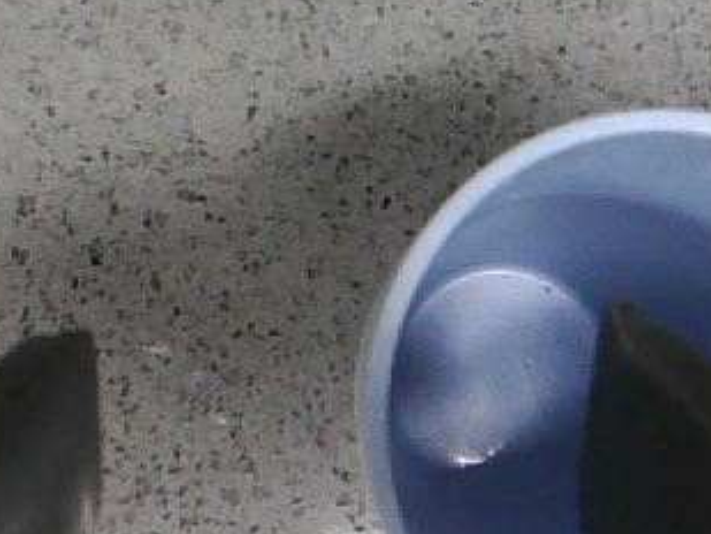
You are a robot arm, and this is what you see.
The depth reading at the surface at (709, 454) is 9.1 cm.
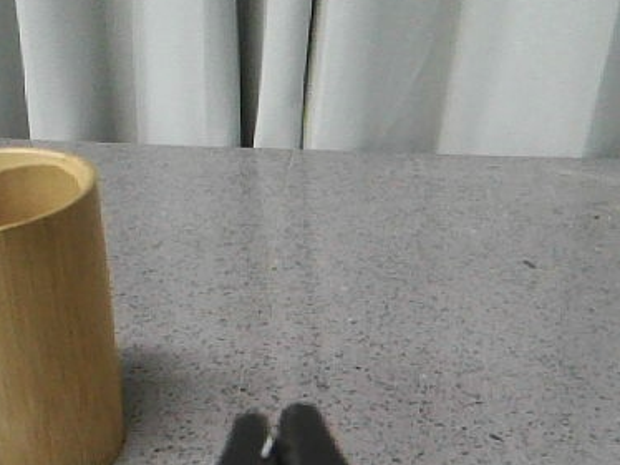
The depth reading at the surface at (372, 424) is 38.5 cm.
